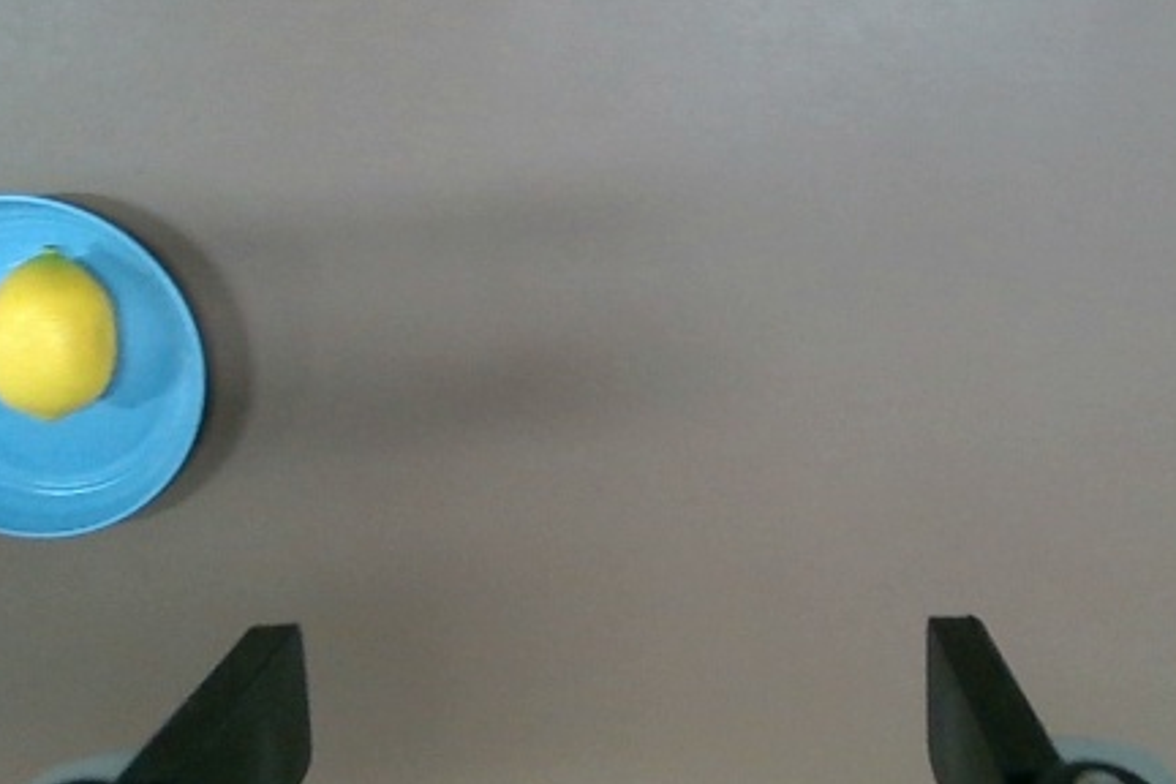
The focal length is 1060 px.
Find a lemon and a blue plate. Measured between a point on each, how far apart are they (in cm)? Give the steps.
Lemon: at (44, 347), depth ≈ 54.1 cm
Blue plate: at (14, 475), depth ≈ 60.6 cm
Offset across the image ≈ 9.9 cm
Depth offset = 60.6 − 54.1 = 6.5 cm
Straight-line distance = √(offset across the image² + depth offset²) = √(9.9² + 6.5²) = 11.8 cm
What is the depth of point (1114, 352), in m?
0.608
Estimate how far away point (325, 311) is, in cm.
60.2
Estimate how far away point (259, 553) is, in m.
0.628
